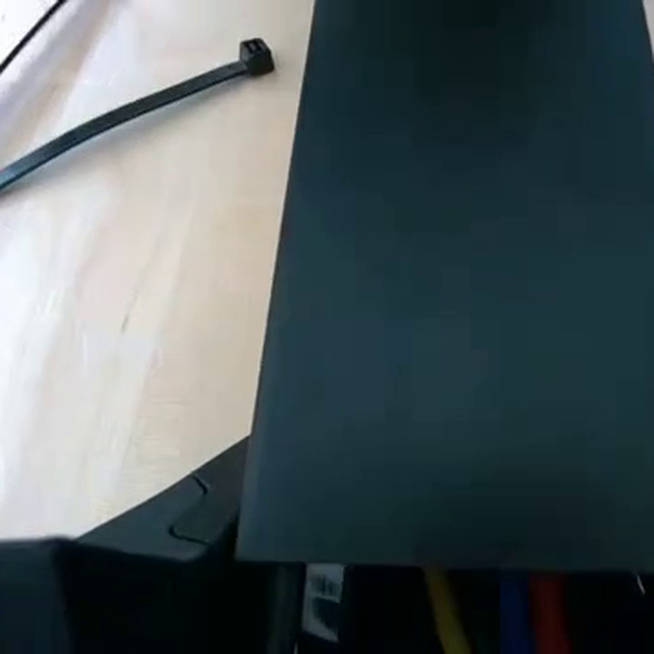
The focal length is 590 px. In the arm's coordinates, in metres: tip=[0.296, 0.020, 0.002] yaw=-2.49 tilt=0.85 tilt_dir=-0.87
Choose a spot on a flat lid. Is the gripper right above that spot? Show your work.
Flat lid: pixel (478, 273)
Where the gripper would land: (471, 435)
Error right in the picture ≈ 0.000 m
Error up in the picture ≈ 0.006 m
Picture right, in the arm's axes = (cos(yaw), sin(yaw)) = (cos(-2.49), sin(-2.49)) = (-0.795, -0.606)
Picture up, in the arm's axes = (-sin(yaw), cos(yaw)) = (0.606, -0.795)
Move = error right * picture right + error up * picture up = 0.000 * (-0.795, -0.606) + 0.006 * (0.606, -0.795) = (0.004, -0.005) m
New position = tip + move = (0.296, 0.020) + (0.004, -0.005) = (0.300, 0.015) m
Distance to move = sqrt(0.004^2 + (-0.005)^2) = 0.006 m
Lined up (within 0.02 m)? 0.006 < 0.02, so yes
